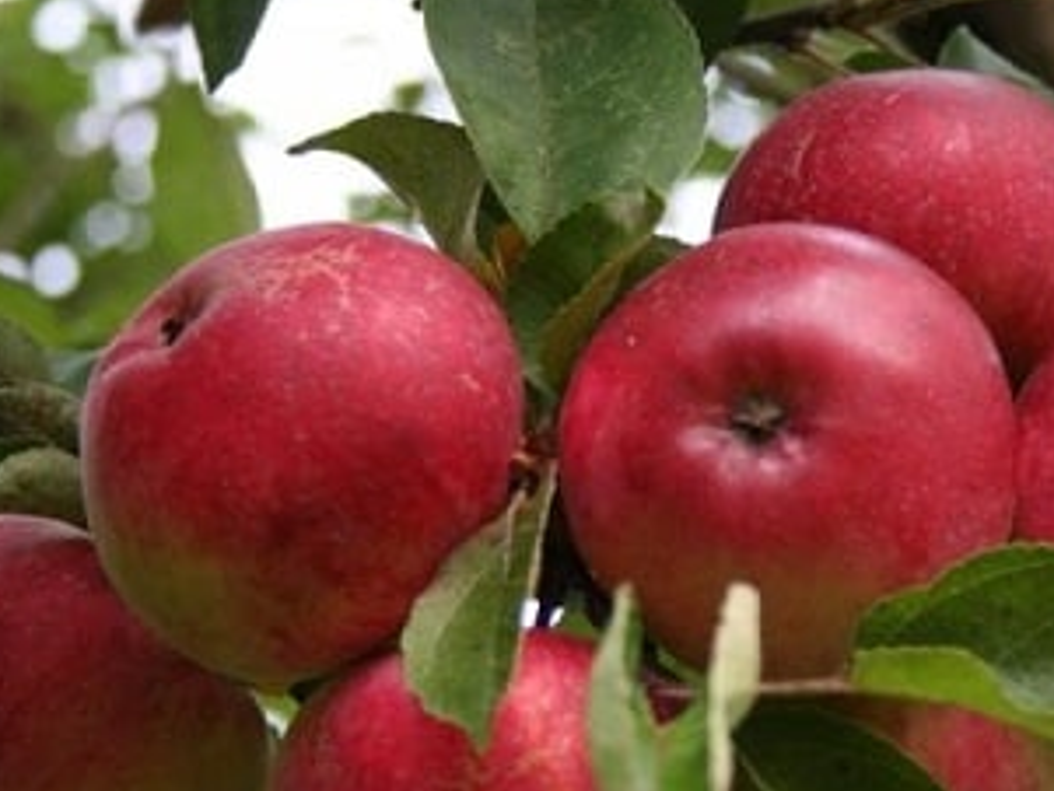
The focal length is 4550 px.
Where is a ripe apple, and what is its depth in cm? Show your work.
Pixel: (299, 446)
Edges: (155, 631), (442, 257)
Span in pixels = √((442 - 155)² + (631 - 257)²) = 471 px
Real span ≈ 7.2 cm
Depth = focal length · real span / span in pixels = 4550 · 7.2 / 471 = 69.6 cm
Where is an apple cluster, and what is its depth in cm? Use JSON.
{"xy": [684, 481], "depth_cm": 68.0}
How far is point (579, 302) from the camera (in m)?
0.715
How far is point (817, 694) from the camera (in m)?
0.679
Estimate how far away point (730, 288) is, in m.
0.697
